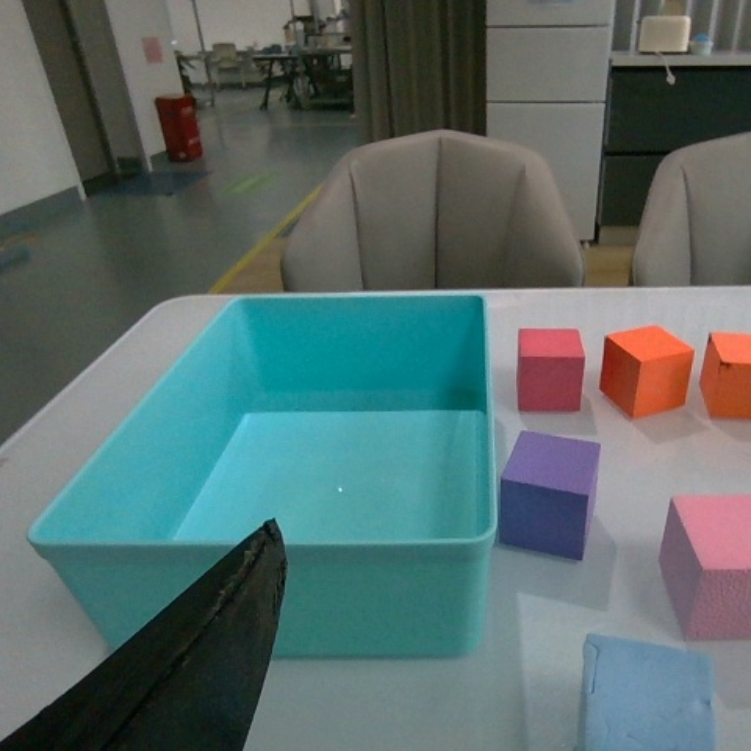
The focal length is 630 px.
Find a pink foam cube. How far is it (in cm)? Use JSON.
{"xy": [728, 564], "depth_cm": 34.0}
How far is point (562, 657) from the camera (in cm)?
36.4
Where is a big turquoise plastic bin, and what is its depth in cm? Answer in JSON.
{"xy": [376, 601], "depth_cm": 32.7}
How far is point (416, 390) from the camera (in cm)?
60.8
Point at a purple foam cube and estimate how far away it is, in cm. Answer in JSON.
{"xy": [549, 490], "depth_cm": 39.6}
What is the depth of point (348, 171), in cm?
101.0
